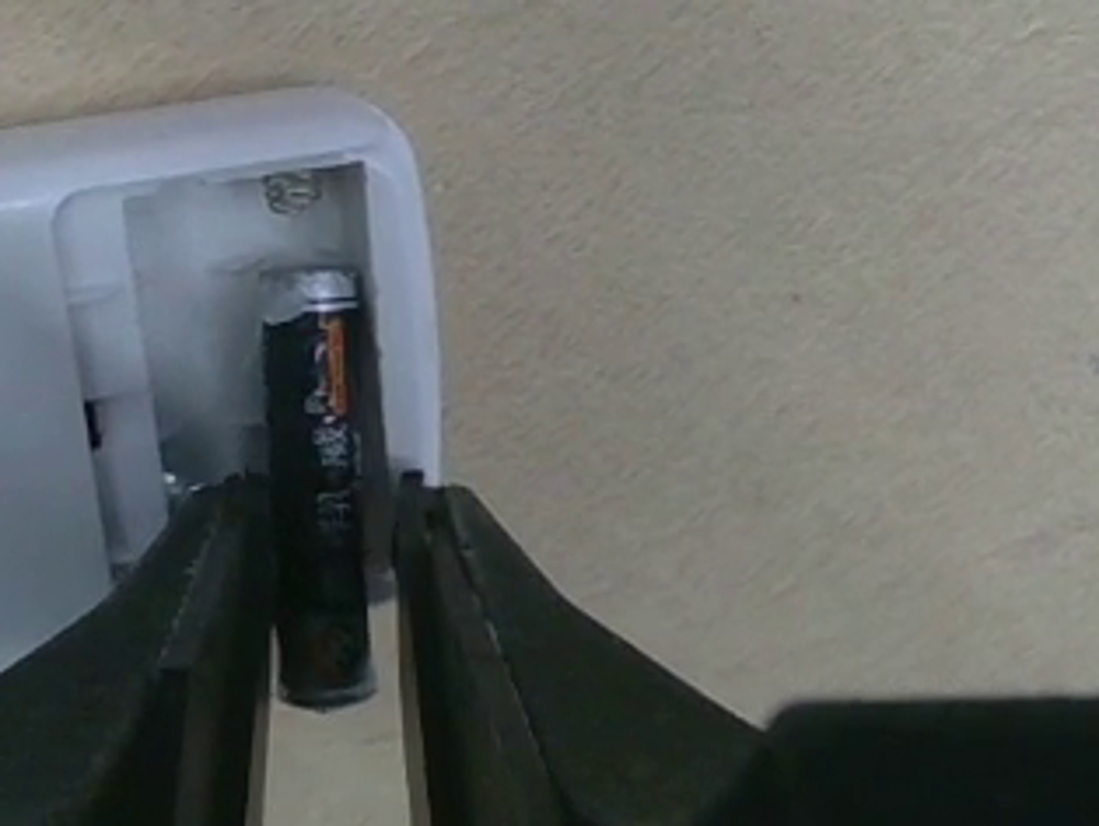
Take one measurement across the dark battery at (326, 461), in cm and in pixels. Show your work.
True size ~ 4.2 cm
Opposite edges: (315, 267), (340, 704)
Apparent size = sqrt((340 - 315)**2 + (704 - 267)**2) = 438 px
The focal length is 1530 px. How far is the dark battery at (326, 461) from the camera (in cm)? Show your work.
Distance from the camera = focal length * true size / apparent size = 1530 * 4.2 / 438 = 14.7 cm
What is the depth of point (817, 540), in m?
0.182
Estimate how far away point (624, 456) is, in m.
0.172
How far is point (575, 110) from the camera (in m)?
0.155
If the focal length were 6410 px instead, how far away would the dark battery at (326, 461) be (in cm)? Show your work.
Distance from the camera = focal length * true size / apparent size = 6410 * 4.2 / 438 = 61.5 cm
